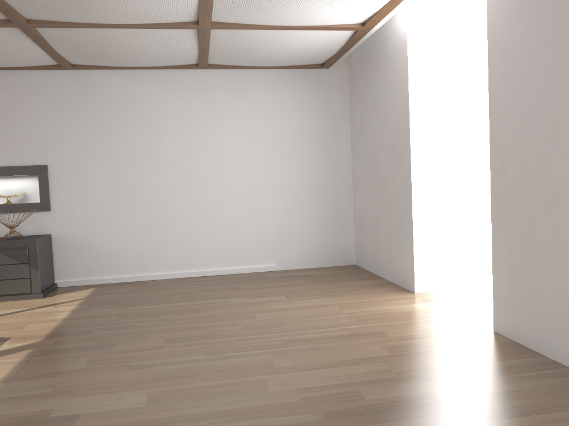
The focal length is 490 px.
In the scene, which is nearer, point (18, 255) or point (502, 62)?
point (502, 62)

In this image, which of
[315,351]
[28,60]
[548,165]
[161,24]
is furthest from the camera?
[28,60]

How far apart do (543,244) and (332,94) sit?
3705mm

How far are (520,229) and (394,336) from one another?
1.04 meters

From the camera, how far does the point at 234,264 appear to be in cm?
586

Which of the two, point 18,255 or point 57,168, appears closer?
point 18,255

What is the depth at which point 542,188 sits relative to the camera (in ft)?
8.97

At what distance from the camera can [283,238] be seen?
595cm

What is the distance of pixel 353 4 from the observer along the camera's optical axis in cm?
363

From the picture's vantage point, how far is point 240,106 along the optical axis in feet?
19.0

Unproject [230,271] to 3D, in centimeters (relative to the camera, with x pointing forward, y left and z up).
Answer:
(584, 64, -69)

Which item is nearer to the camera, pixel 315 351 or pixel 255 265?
pixel 315 351

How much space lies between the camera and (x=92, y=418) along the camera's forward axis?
2.27 m

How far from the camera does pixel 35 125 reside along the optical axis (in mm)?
5408

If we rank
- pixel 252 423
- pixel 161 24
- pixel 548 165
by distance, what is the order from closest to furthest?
pixel 252 423
pixel 548 165
pixel 161 24

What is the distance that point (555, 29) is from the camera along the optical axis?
2.57m

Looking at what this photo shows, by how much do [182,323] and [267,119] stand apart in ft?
9.52

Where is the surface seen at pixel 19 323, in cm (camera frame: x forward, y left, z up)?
(402, 216, -90)

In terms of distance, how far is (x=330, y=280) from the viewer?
5.19 metres

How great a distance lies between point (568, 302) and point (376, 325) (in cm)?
130

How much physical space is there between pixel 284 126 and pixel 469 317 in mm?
3205

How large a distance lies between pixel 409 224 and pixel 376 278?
37.6 inches

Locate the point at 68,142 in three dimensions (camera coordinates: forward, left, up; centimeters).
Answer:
(547, 240, 79)
